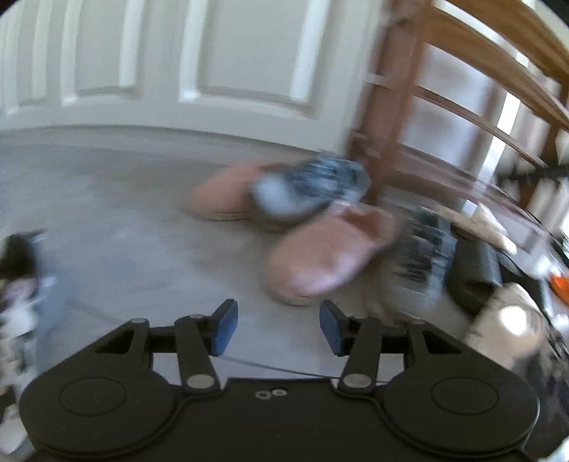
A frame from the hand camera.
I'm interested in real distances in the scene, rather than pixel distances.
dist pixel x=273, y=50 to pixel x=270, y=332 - 0.443 m
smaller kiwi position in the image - smaller kiwi not visible
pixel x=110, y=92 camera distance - 0.411 m
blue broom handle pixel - can't see any blue broom handle
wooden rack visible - yes
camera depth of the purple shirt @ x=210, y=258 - not in this picture
